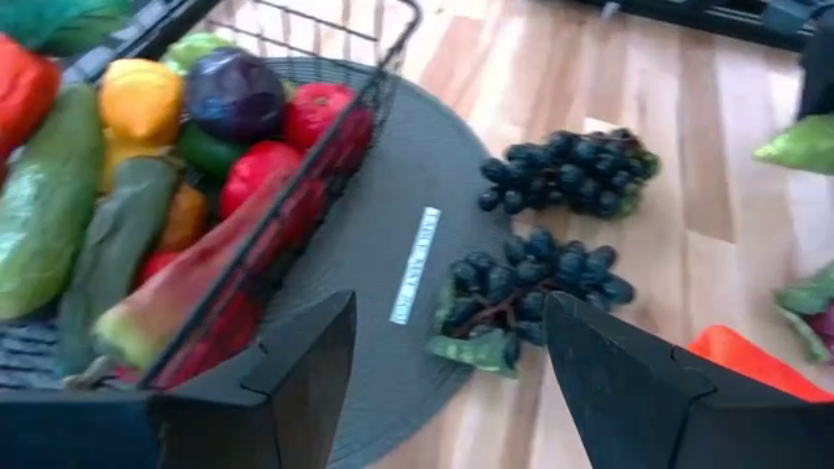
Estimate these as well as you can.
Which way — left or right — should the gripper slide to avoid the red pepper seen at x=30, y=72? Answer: Right
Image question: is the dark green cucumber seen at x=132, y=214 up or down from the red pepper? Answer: Down
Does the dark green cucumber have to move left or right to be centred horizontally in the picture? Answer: Right
